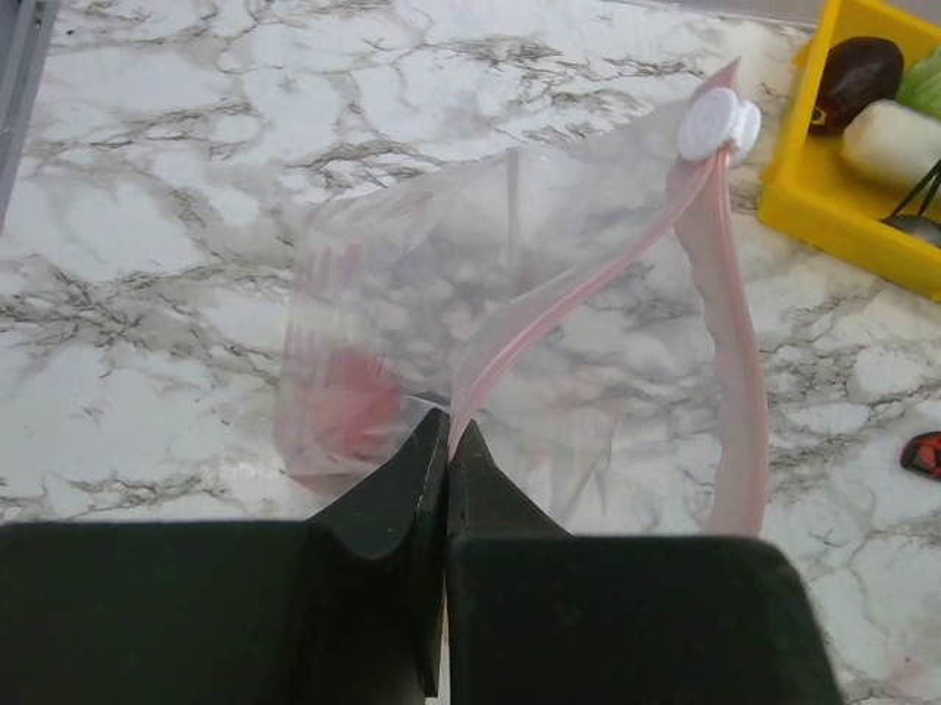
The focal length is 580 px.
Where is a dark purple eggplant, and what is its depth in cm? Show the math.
Location: (863, 66)
Edge pixels: (820, 79), (893, 96)
Apparent size = sqrt((893 - 820)**2 + (96 - 79)**2) = 75 px
Actual size ~ 6.5 cm
Distance from the camera = focal length * actual size / apparent size = 580 * 6.5 / 75 = 50.3 cm
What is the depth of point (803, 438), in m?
0.466
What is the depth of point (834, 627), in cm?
42.8
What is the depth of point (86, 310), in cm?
41.5
